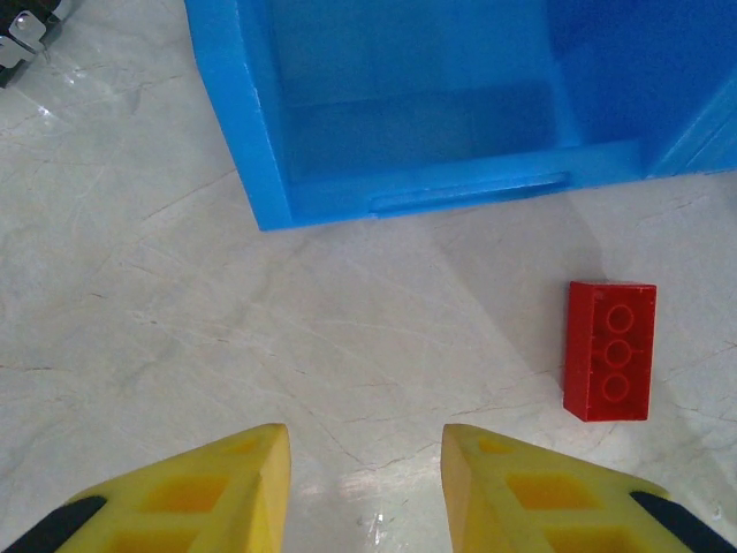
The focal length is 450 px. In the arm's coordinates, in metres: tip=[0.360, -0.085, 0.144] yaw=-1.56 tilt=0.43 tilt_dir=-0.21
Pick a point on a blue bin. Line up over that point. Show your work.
Blue bin: at (248, 151)
Where the gripper would land: (337, 342)
Gap right in the image ≈ -0.027 m
Gap up in the image ≈ 0.068 m
Image right, in the arm's axes = (cos(yaw), sin(yaw)) = (cos(-1.56), sin(-1.56)) = (0.011, -1.000)
Image up, in the arm's axes = (-sin(yaw), cos(yaw)) = (1.000, 0.011)
Move = gap right * image right + gap up * image up = -0.027 * (0.011, -1.000) + 0.068 * (1.000, 0.011) = (0.068, 0.028) m
Goal = tip + move = (0.360, -0.085) + (0.068, 0.028) = (0.428, -0.057) m
Length of the move = sqrt(0.068^2 + 0.028^2) = 0.074 m
Lined up to begin with (within 0.02 m)? 0.074 >= 0.02, so no
